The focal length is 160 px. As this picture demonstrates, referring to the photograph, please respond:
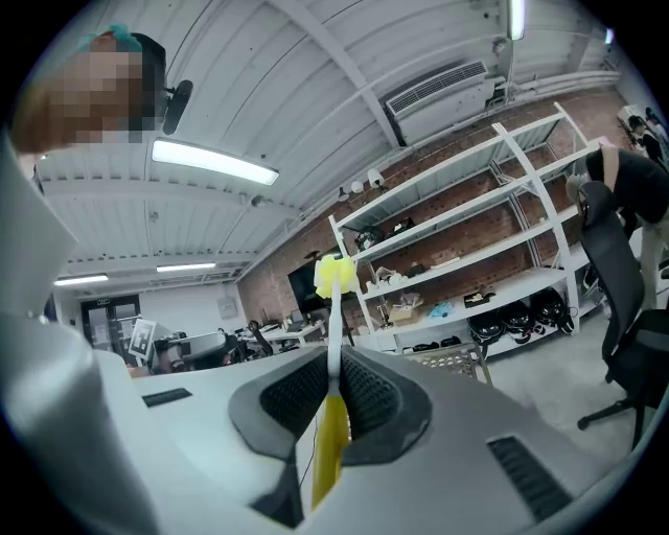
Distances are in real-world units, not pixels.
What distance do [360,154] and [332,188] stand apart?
2.442ft

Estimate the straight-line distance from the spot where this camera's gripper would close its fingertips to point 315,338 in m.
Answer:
2.960

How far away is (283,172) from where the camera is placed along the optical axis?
1867 mm

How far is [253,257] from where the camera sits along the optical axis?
391.2cm

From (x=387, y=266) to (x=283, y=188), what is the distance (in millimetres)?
1879

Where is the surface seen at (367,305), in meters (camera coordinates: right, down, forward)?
(0.445, 0.515, 2.209)

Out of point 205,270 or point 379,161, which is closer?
point 379,161

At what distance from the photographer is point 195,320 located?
3.624m

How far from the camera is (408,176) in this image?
1.753 m

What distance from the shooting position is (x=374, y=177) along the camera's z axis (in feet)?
4.780

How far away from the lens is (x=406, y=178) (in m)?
1.770

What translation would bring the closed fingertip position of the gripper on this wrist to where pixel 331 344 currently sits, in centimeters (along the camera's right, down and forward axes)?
(0.4, 0.1, 0.1)

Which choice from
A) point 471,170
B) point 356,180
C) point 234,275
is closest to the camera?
point 471,170

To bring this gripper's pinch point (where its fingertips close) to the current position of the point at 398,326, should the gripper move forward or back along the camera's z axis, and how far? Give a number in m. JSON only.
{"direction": "forward", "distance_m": 1.320}

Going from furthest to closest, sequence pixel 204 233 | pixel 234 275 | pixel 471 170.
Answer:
1. pixel 234 275
2. pixel 204 233
3. pixel 471 170

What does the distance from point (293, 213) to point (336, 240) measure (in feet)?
3.086

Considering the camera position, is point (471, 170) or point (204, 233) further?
point (204, 233)

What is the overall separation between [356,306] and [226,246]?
305.8 cm

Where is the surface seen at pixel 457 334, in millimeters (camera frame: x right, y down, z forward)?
(1347, 727, 1442)

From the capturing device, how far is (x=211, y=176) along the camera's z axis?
1419mm

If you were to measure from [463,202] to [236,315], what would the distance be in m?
6.145

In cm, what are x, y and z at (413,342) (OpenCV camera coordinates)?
(96.9, 91.3, 177.9)

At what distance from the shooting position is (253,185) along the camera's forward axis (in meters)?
1.872

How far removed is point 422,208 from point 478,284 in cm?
109.4

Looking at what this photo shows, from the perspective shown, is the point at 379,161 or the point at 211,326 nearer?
the point at 379,161

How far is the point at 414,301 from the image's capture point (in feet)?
4.666

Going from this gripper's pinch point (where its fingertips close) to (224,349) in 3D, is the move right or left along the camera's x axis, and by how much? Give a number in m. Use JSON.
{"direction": "left", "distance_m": 0.157}
